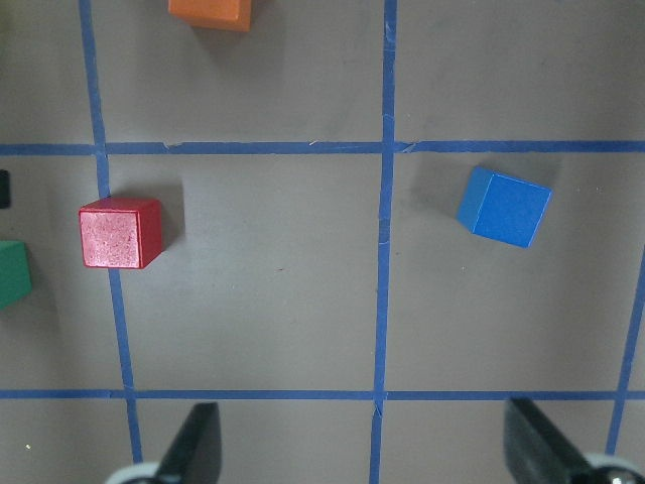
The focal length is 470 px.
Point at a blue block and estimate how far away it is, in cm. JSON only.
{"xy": [502, 209], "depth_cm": 35.7}
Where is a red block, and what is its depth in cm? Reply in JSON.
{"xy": [119, 227], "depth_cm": 36.7}
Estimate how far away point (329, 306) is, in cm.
43.6
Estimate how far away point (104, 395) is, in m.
0.463
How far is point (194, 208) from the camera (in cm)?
41.3
